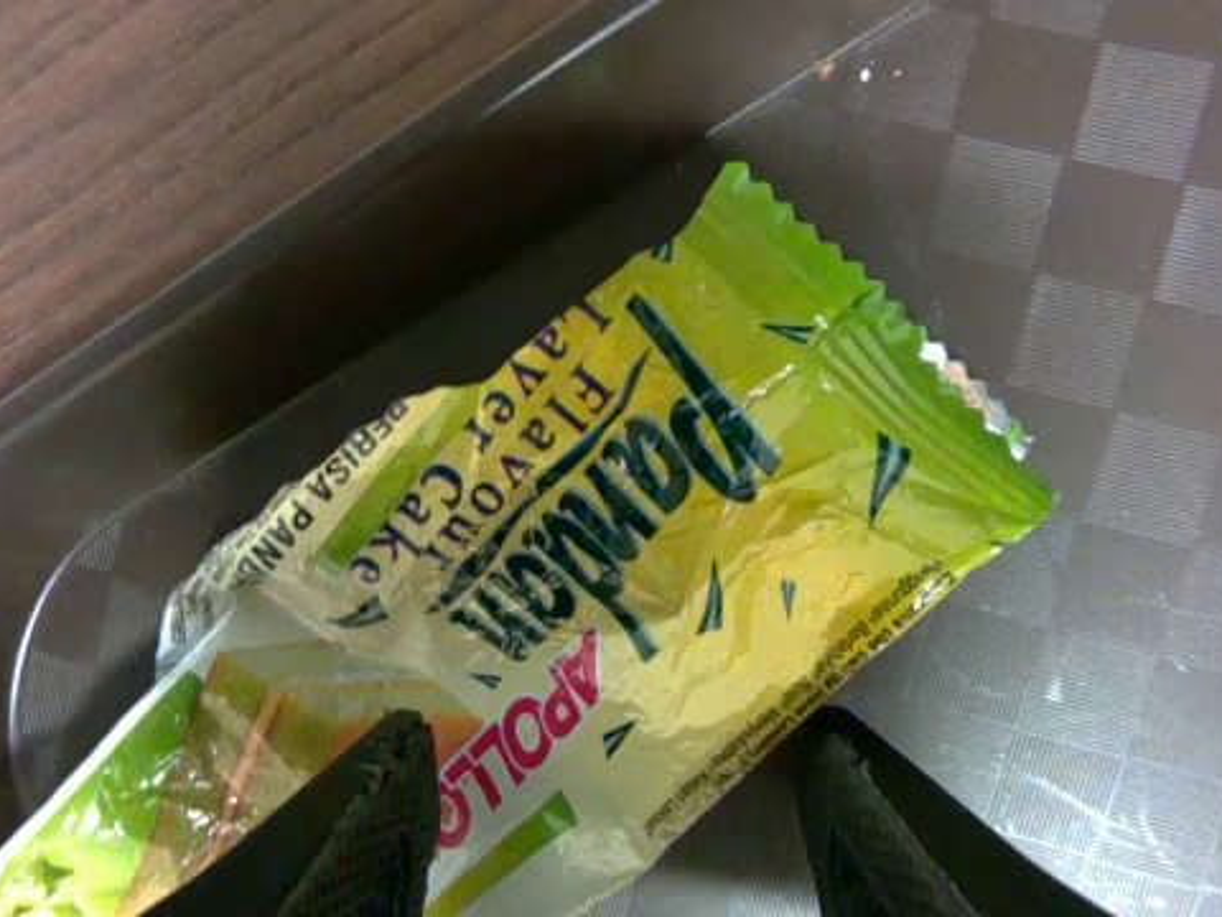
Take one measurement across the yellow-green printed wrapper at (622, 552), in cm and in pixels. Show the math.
Physical size ≈ 4.7 cm
Edges: (479, 384), (782, 738)
Size in the image = sqrt((782 - 479)^2 + (738 - 384)^2) = 466 px
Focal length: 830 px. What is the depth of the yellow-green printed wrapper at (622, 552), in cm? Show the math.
Depth = focal length * physical size / size in the image = 830 * 4.7 / 466 = 8.4 cm
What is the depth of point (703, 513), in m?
0.081
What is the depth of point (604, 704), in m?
0.084
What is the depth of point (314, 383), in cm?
10.3
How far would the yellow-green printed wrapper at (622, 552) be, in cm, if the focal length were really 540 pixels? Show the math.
Depth = focal length * physical size / size in the image = 540 * 4.7 / 466 = 5.4 cm
